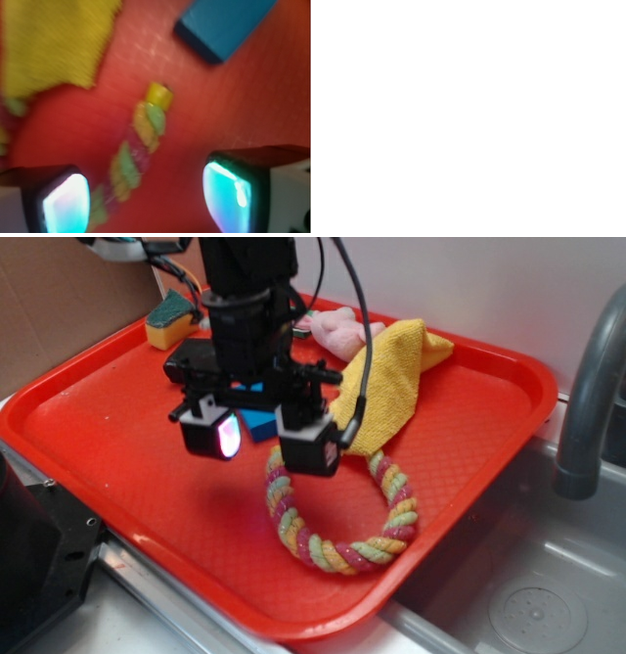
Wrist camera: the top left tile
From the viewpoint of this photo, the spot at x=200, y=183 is 0.100 m away.
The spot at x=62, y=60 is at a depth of 0.081 m.
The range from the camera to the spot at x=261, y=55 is 0.086 m.
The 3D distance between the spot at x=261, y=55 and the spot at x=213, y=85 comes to 0.033 m.
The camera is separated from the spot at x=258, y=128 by 0.094 m.
